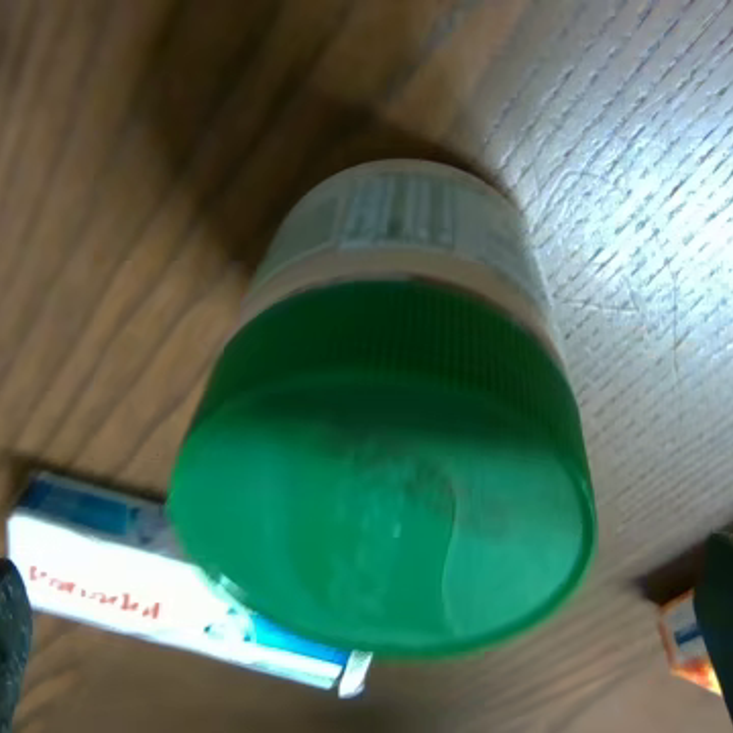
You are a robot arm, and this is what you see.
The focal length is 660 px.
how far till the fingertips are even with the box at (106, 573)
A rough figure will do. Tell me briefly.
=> Approx. 10 centimetres.
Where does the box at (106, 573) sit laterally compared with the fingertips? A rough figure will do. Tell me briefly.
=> 8 centimetres left, more or less.
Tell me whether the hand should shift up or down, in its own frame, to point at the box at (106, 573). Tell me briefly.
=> Move the gripper down.
